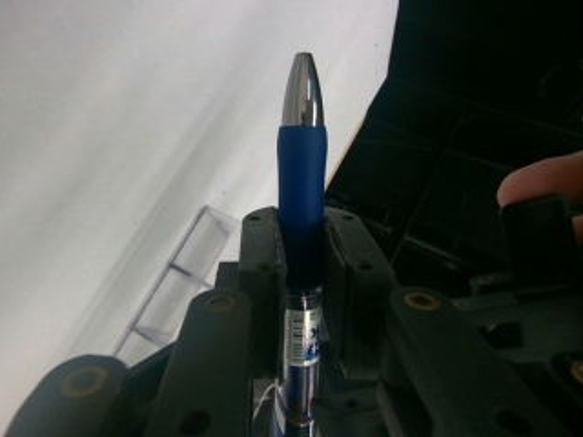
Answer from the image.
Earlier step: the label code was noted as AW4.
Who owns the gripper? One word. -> Unknown
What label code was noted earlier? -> AW4
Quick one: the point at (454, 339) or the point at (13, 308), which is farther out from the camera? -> Farther: the point at (13, 308)
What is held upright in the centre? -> A blue pen with a silver tip
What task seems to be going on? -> A gripper is holding a pen, perhaps to place it somewhere.
